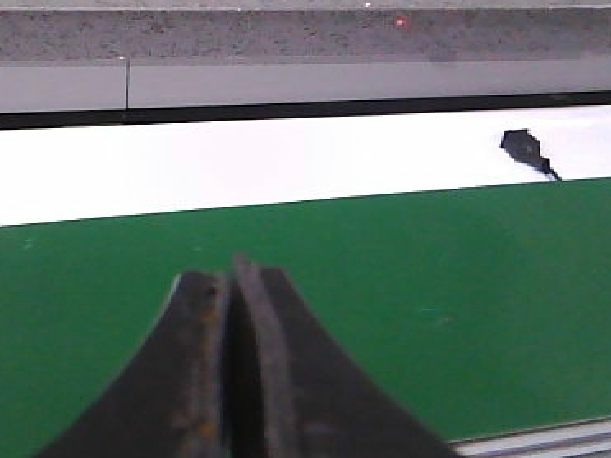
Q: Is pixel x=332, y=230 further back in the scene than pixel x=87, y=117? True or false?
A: False.
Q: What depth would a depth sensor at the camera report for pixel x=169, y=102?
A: Looks like 595 millimetres.
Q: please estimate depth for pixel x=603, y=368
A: About 372 millimetres from the camera.
